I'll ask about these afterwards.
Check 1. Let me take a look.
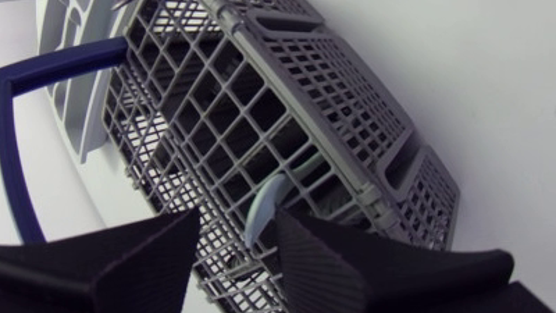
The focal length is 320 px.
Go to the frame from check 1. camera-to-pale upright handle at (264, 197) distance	0.136 m.
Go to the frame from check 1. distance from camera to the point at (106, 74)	0.354 m.
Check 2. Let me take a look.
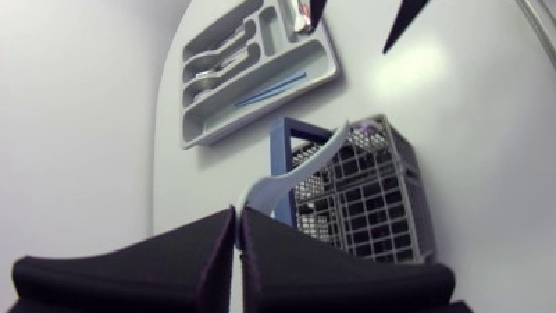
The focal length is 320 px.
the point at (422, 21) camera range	0.414 m.
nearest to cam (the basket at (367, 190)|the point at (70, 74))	The basket at (367, 190).
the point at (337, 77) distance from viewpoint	0.498 m.
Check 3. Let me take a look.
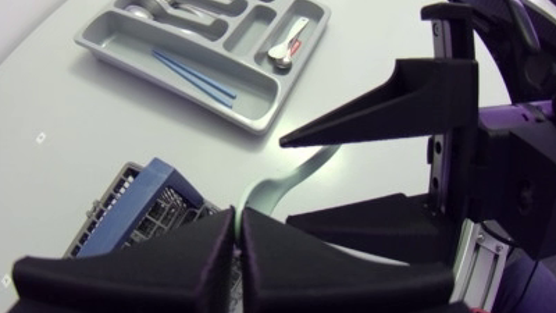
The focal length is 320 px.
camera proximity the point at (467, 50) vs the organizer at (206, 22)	The point at (467, 50).
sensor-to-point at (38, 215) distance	0.346 m.
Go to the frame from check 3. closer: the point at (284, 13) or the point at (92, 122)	The point at (92, 122).
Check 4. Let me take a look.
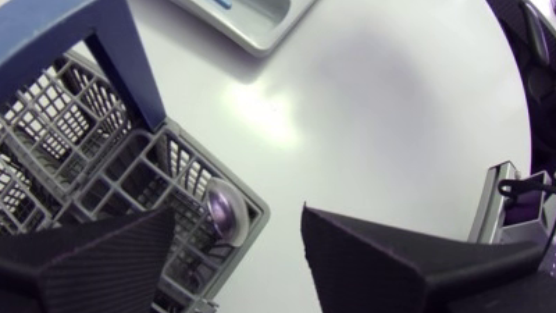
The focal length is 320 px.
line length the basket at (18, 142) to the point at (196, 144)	0.088 m.
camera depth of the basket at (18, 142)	0.111 m.
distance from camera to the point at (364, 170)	0.300 m.
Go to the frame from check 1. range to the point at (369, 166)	0.135 m.
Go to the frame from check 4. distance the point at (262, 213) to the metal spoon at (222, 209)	0.028 m.
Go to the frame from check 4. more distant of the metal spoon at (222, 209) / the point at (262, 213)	The point at (262, 213).
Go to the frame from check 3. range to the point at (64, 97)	0.429 m.
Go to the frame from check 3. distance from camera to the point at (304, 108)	0.456 m.
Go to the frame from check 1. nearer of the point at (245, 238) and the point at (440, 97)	The point at (245, 238).
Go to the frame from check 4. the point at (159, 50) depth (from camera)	0.274 m.
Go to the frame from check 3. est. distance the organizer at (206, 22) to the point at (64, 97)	0.274 m.
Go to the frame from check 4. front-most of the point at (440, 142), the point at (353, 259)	The point at (353, 259).
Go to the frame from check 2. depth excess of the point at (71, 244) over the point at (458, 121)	0.212 m.
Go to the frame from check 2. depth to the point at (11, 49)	0.535 m.
